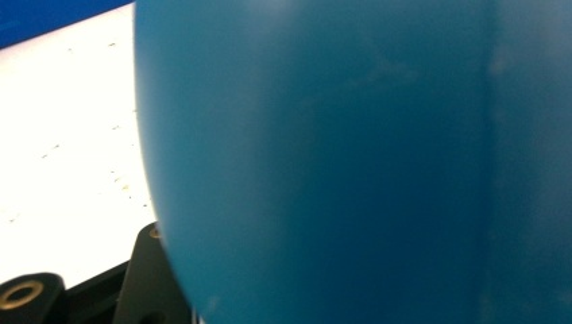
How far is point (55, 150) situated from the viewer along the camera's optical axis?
0.224m

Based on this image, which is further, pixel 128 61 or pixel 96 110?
pixel 128 61

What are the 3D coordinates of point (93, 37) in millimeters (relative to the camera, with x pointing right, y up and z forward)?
(-213, 140, 324)

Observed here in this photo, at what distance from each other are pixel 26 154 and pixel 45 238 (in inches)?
3.24

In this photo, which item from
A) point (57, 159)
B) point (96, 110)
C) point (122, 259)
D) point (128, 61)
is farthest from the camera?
point (128, 61)

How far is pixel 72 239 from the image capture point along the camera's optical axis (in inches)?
7.10

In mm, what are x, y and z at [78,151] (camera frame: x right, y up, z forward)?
(-158, 8, 223)

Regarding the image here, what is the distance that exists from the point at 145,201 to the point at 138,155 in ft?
0.142

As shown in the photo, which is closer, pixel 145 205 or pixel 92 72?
pixel 145 205

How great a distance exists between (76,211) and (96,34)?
0.234 m

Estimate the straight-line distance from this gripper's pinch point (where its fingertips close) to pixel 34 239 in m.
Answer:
0.182

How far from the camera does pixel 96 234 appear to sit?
0.183 metres

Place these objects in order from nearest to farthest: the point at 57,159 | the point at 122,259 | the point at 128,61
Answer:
the point at 122,259 → the point at 57,159 → the point at 128,61

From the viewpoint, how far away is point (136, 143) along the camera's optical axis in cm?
22.8

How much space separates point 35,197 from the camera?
0.651ft

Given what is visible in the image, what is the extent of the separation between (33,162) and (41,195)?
0.114 feet

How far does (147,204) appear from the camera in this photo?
0.641 feet

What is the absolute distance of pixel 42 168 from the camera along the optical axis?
21.4 centimetres

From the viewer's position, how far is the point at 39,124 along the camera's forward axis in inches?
9.49

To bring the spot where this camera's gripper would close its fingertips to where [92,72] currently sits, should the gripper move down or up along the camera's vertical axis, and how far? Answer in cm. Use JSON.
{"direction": "up", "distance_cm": 9.7}

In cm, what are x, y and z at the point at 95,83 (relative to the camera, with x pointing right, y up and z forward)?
(-17.9, 7.5, 27.5)

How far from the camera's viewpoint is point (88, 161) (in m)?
0.218

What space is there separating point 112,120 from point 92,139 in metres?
0.023

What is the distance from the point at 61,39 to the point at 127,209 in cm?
25.4

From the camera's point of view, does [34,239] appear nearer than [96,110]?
Yes

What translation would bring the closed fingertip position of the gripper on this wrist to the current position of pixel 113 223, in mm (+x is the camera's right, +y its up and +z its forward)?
(-119, -31, 75)
